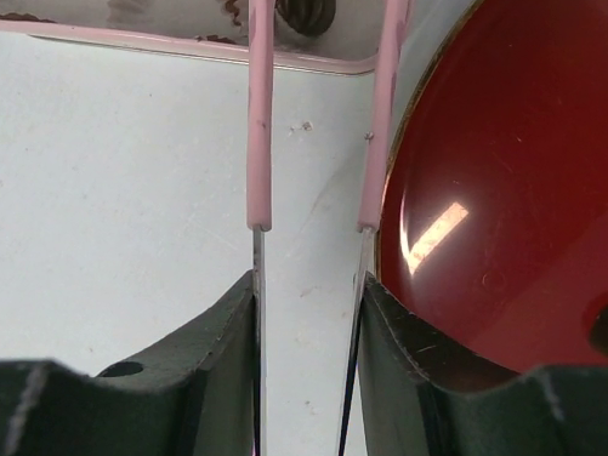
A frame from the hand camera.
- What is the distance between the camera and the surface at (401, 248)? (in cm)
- About 21.8 centimeters.
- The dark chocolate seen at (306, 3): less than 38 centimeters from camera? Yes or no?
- Yes.
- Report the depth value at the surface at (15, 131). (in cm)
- About 23.2 centimeters.
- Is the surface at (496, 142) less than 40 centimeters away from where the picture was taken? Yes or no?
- Yes.
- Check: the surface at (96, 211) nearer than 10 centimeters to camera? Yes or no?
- No.
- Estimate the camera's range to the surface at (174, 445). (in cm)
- About 5.7 centimeters.
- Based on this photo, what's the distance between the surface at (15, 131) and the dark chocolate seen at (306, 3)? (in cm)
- About 15.6 centimeters.
